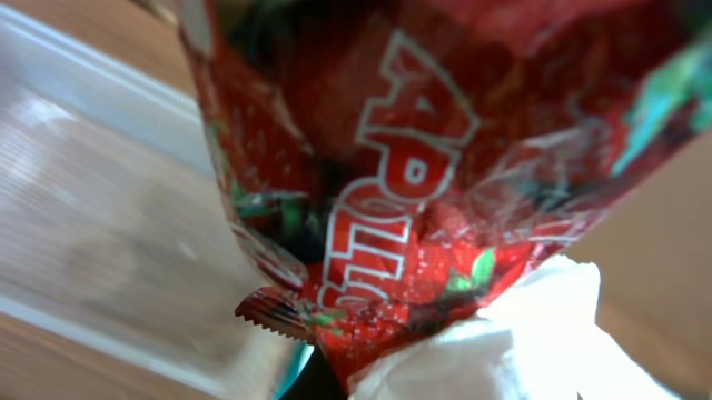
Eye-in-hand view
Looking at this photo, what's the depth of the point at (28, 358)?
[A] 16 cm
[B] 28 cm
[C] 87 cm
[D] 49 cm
[B] 28 cm
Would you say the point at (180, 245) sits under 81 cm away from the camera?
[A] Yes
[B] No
[A] Yes
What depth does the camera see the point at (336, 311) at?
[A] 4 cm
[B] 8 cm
[B] 8 cm
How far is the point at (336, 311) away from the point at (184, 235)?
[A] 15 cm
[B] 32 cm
[B] 32 cm
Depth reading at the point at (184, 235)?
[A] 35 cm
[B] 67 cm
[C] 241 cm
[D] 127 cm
[A] 35 cm
